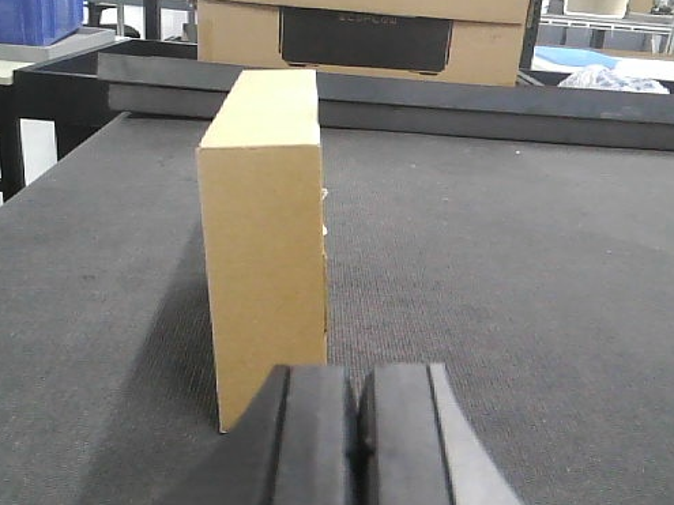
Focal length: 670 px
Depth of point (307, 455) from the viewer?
approximately 8.9 centimetres

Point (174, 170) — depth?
approximately 74.3 centimetres

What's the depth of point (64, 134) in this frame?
approximately 138.4 centimetres

